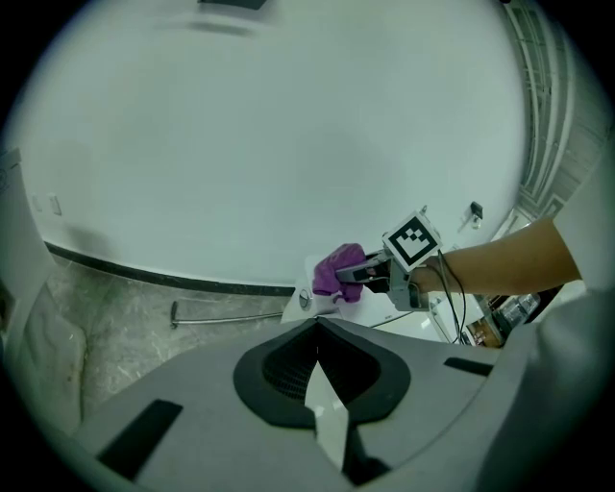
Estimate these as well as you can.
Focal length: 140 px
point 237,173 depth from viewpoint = 35 cm
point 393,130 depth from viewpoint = 36 cm
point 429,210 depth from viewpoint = 69 cm
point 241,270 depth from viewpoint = 60 cm
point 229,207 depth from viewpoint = 41 cm
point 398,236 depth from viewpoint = 19 cm
